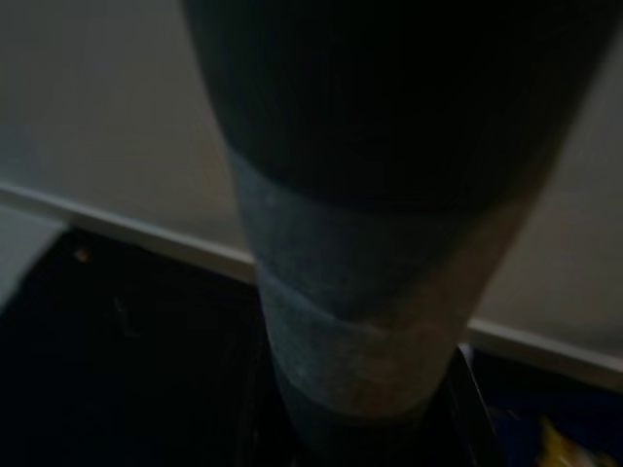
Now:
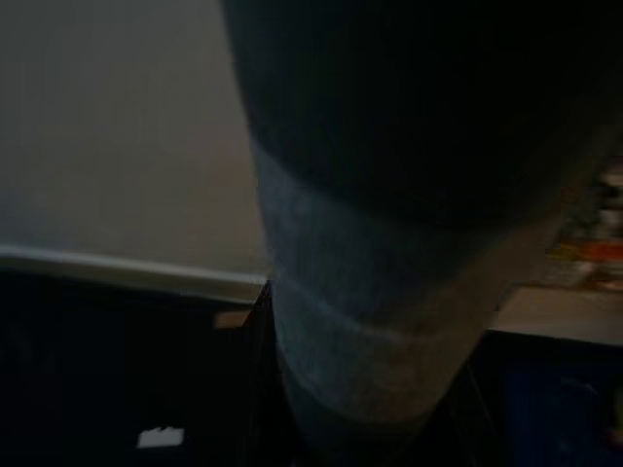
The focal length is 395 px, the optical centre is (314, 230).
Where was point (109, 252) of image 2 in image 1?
[226, 239]
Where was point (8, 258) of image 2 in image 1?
[103, 224]
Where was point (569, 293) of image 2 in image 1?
out of view
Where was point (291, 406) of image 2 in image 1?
on the gripper
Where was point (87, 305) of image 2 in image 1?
[182, 290]
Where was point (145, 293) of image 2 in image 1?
[246, 286]
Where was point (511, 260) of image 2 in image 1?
on the gripper
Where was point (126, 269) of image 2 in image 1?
[236, 259]
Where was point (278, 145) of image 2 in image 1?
on the gripper
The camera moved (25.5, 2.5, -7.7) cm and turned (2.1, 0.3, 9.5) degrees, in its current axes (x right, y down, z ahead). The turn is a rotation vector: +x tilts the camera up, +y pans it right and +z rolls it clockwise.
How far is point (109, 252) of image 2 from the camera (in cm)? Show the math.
Same point in image 1: (226, 239)
Lens distortion: small
Without the rotation = (226, 239) rotated by (-2.1, -0.3, -9.5) degrees = (228, 268)
Shift in x = 228 - 109 = 119 px
Pixels from centre = 228 - 314 = -86 px
Depth = (focal length * move right - pixels from centre * move ahead) / shift = (395 * 25.5 - (-86) * (-7.7)) / 119 = (10072.5 - 662.2) / 119 = 9410.3 / 119 = 79.1 cm
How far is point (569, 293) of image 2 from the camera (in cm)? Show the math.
Same point in image 1: out of view, so can't triangulate
Depth by eye: about 82.8 cm
